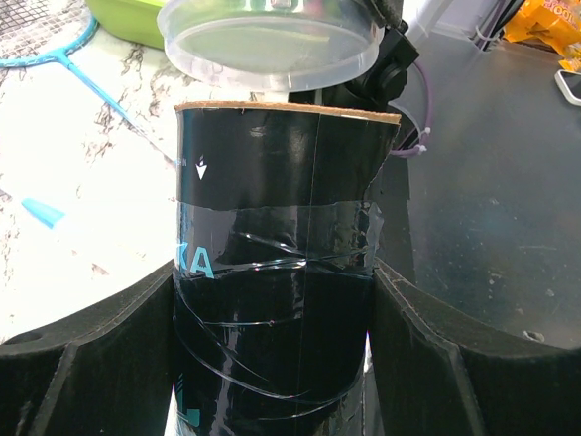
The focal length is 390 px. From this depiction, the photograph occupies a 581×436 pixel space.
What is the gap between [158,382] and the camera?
4.29 inches

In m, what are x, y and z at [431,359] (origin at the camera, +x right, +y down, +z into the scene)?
(0.027, 0.027, 0.073)

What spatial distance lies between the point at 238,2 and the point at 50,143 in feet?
1.297

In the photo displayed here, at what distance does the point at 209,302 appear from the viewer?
0.104 meters

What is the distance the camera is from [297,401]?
106 millimetres

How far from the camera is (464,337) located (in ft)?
0.251

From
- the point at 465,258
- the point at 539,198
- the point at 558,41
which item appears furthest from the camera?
the point at 558,41

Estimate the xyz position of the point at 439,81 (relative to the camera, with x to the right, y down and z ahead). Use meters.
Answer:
(0.235, -0.215, 0.607)

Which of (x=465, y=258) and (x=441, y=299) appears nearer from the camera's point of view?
(x=441, y=299)

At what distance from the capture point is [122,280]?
35.0cm

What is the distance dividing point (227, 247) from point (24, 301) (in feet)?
1.023

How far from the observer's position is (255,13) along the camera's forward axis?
0.301 feet

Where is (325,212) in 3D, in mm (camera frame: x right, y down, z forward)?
(9, -1, 99)

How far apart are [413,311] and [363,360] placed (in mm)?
38

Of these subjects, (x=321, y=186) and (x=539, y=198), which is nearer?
(x=321, y=186)

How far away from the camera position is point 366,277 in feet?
0.378

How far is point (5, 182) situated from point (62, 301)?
13.9cm

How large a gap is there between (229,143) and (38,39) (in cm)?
51.6

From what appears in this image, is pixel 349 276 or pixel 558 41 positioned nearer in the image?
pixel 349 276

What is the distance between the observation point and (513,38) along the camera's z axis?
27.84 inches

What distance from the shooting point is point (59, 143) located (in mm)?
408

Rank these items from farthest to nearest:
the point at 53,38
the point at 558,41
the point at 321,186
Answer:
the point at 558,41, the point at 53,38, the point at 321,186

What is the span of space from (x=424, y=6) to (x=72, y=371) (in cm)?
40.4
